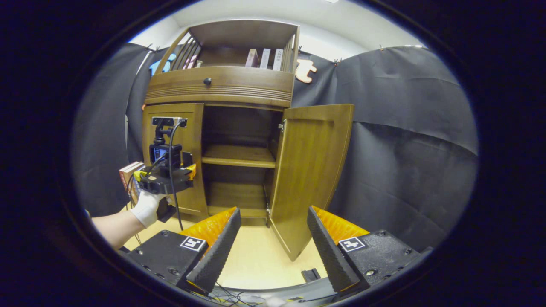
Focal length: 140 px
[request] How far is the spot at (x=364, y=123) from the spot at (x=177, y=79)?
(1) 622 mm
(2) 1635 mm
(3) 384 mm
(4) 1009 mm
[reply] (4)
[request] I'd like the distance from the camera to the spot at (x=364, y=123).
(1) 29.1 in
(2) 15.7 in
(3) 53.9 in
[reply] (1)
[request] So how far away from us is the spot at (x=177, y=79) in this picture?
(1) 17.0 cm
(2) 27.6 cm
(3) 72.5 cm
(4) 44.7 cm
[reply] (2)
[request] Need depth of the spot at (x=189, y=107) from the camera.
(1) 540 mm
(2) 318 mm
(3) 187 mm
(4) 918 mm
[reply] (2)
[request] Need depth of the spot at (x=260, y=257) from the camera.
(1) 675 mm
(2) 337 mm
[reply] (2)
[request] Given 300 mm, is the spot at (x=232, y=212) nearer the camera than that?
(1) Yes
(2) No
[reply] (1)
